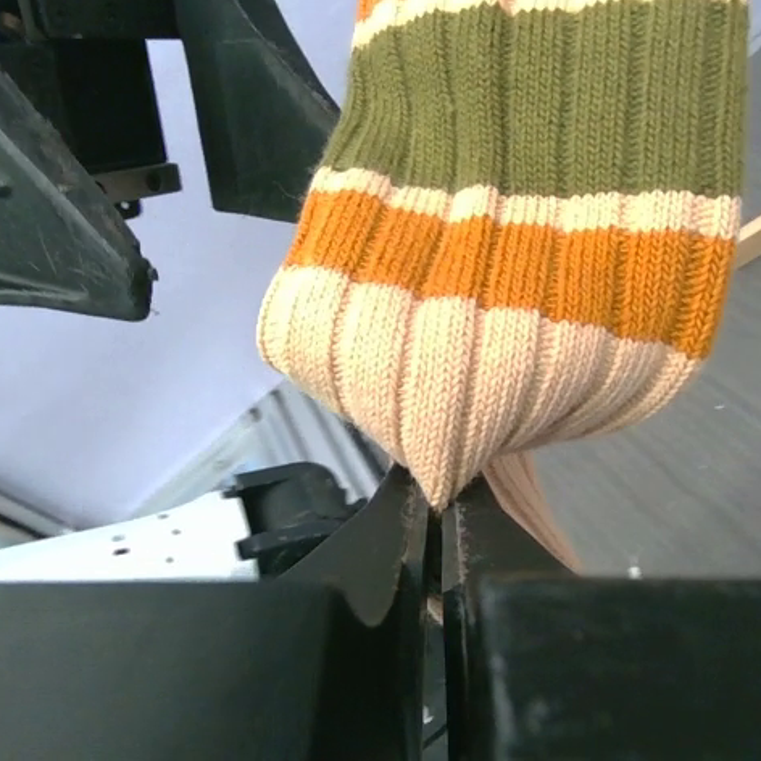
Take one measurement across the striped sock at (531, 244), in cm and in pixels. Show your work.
Real size ≈ 6.7 cm
Edges: (297, 235), (732, 252)
Size in pixels = √((732 - 297)² + (252 - 235)²) = 435 px
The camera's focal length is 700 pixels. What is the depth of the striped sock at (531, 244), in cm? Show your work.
Distance = focal length × real size / size in pixels = 700 × 6.7 / 435 = 10.8 cm
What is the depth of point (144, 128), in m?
0.210
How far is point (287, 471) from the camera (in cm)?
42.7
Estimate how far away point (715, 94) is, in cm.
9.9
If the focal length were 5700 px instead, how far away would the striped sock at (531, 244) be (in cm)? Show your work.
Distance = focal length × real size / size in pixels = 5700 × 6.7 / 435 = 87.8 cm
